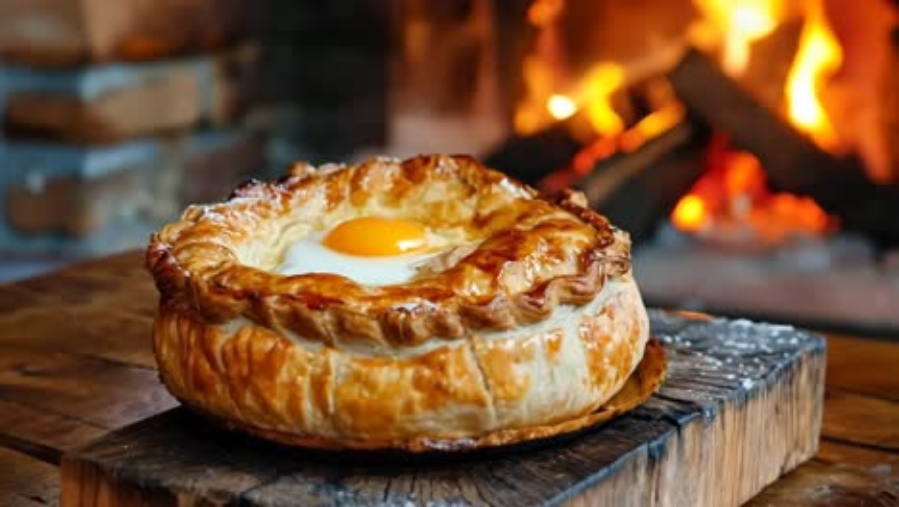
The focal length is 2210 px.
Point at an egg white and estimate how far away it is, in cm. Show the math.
Pixel: (350, 264)
Edges: (285, 258), (437, 254)
Apparent span = √((437 - 285)² + (258 - 254)²) = 152 px
Actual span ≈ 5.3 cm
Depth = focal length · actual span / apparent span = 2210 · 5.3 / 152 = 77.1 cm
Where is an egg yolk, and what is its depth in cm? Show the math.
Pixel: (375, 237)
Edges: (323, 241), (423, 235)
Apparent span = √((423 - 323)² + (241 - 235)²) = 100 px
Actual span ≈ 3.6 cm
Depth = focal length · actual span / apparent span = 2210 · 3.6 / 100 = 79.6 cm
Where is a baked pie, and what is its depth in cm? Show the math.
Pixel: (400, 310)
Edges: (162, 298), (646, 321)
Apparent span = √((646 - 162)² + (321 - 298)²) = 485 px
Actual span ≈ 16.3 cm
Depth = focal length · actual span / apparent span = 2210 · 16.3 / 485 = 74.3 cm
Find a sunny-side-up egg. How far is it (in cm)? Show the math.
Pixel: (364, 250)
Edges: (283, 260), (440, 246)
Apparent span = √((440 - 283)² + (260 - 246)²) = 158 px
Actual span ≈ 5.6 cm
Depth = focal length · actual span / apparent span = 2210 · 5.6 / 158 = 78.3 cm
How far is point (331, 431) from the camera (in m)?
0.728
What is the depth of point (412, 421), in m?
0.725
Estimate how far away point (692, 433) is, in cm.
77.9
